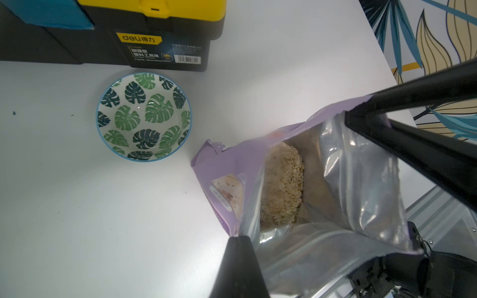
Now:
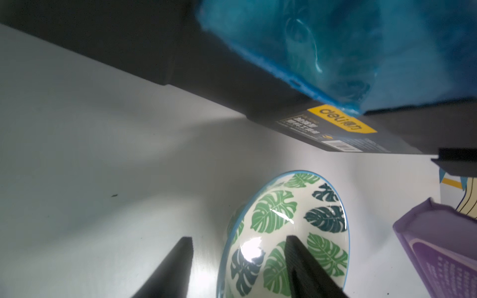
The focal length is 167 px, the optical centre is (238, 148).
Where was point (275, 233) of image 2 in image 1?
[165, 122]
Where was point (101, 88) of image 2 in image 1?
[56, 72]
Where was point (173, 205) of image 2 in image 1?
hidden
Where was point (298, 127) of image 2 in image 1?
[147, 57]
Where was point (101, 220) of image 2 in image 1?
[67, 122]
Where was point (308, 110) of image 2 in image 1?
[121, 41]
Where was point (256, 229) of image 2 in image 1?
[149, 121]
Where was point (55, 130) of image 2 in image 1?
[43, 91]
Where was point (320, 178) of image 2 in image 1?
[153, 73]
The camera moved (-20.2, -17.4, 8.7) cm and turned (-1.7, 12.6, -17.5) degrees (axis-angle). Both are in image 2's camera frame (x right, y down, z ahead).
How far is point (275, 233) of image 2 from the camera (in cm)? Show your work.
Same point in image 1: (165, 122)
Lens distortion: small, but non-square pixels can throw off triangulation
Depth by eye ≈ 16.8 cm
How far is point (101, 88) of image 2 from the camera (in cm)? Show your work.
Same point in image 1: (56, 72)
Lens distortion: small
With the camera's turn undone = (56, 72) rotated by (1.7, -12.6, 17.5) degrees = (-8, -37)
Disparity in y = -37 − 88 = -125 px
Pixels from centre = -37 − 148 = -185 px
Depth = (focal length × move down − pixels from centre × move ahead) / disparity = (167 × (-17.4) − (-185) × 8.7) / (-125) = (-2905.8 − (-1609.5)) / (-125) = -1296.3 / (-125) = 10.4 cm
